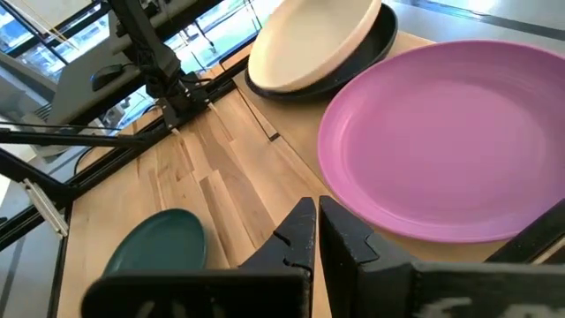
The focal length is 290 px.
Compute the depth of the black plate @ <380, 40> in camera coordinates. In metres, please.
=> 0.328 m.
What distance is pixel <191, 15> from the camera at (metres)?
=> 0.888 m.
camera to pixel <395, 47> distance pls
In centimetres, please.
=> 33.3 cm.
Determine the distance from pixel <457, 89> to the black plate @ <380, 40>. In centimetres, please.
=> 11.9 cm.
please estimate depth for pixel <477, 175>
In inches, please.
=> 7.8 in.
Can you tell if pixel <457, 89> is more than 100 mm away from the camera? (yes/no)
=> Yes.
